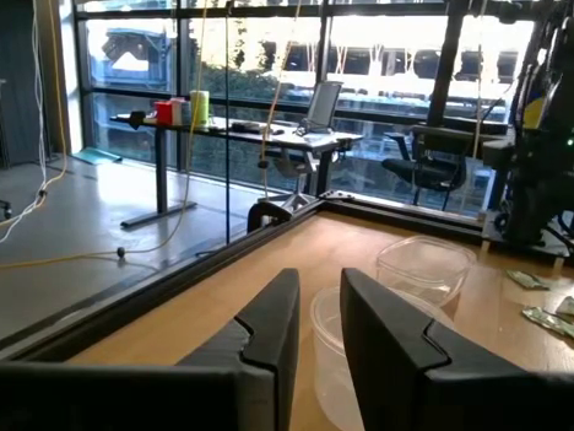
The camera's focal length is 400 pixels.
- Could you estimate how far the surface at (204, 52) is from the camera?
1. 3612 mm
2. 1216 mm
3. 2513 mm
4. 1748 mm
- 1
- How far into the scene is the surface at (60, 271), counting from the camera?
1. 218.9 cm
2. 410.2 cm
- 1
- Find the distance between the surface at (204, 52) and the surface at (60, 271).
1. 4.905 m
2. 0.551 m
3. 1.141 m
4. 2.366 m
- 4
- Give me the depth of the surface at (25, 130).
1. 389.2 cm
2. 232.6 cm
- 1
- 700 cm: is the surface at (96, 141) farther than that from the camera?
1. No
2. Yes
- 1
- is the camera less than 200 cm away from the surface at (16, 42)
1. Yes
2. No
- 2
